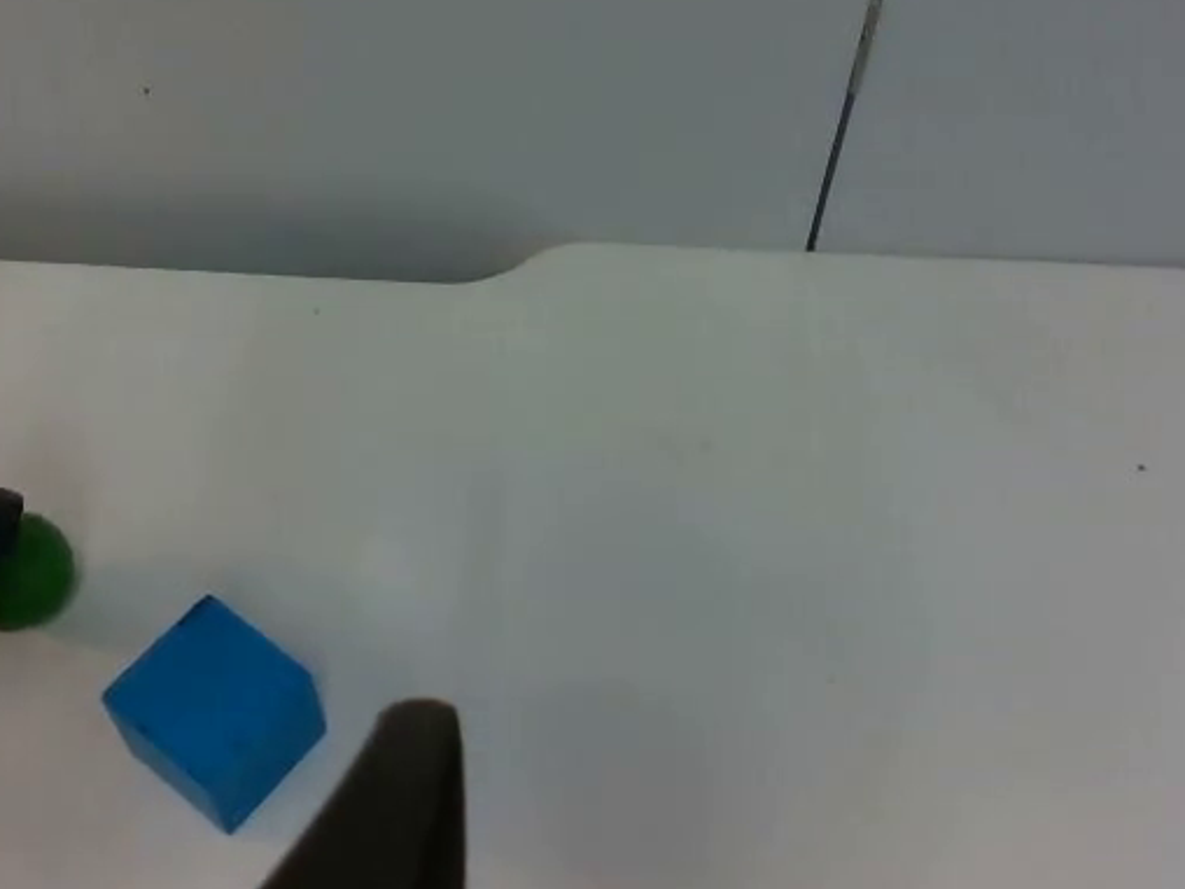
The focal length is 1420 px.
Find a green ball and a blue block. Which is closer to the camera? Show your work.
Green ball: at (31, 584), depth ≈ 52.1 cm
Blue block: at (213, 708), depth ≈ 46.9 cm
Depths: 46.9 < 52.1
Closer to the camera: blue block
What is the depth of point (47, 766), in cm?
51.3
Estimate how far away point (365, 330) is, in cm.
64.0
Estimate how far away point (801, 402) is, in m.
0.615
